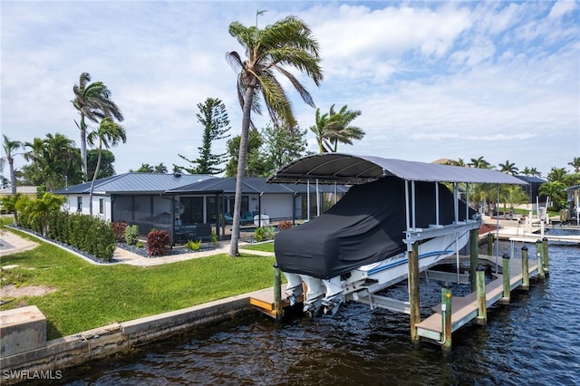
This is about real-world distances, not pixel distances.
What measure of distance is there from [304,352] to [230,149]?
1736 inches

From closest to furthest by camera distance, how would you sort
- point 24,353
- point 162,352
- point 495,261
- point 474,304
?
point 24,353 < point 162,352 < point 474,304 < point 495,261

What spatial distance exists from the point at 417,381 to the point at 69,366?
6.54 meters

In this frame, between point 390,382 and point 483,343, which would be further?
point 483,343

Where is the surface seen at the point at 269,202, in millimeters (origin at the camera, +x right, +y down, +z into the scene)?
(-1530, 714, 27547)

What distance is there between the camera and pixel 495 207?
3988cm

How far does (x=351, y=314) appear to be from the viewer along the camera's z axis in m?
10.0

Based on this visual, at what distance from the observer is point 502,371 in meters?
7.23

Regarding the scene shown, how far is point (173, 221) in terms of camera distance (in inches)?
661

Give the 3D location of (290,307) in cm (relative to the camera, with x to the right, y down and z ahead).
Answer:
(1, 311, 995)

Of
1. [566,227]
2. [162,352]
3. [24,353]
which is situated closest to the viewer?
[24,353]

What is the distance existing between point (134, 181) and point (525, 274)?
21.5m

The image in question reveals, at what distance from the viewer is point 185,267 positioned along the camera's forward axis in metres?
12.6

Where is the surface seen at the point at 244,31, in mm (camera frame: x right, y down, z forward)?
(-1725, -6096, 13836)

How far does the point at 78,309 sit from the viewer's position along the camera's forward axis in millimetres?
8359

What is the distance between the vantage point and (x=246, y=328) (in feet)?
29.9

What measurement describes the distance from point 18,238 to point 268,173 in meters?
25.3

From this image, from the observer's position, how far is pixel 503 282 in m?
10.7

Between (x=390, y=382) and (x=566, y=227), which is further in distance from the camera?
(x=566, y=227)

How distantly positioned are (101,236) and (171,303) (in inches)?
252

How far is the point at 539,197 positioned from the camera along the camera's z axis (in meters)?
50.6

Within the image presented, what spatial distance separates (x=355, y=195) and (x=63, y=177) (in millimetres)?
48530
